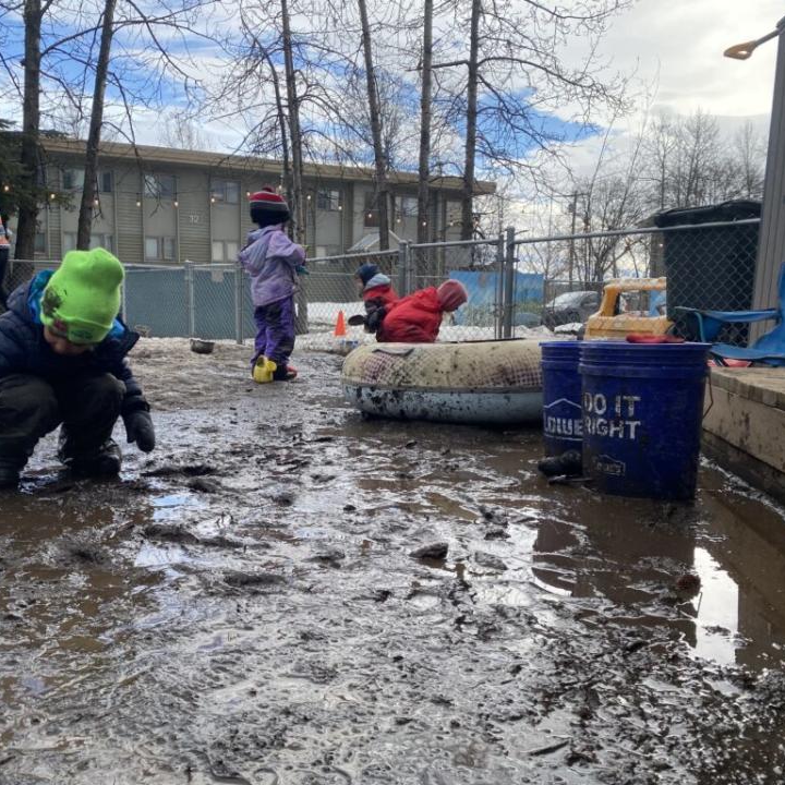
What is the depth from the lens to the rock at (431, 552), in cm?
288.5
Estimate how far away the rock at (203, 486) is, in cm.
397.5
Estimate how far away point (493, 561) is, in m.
2.834
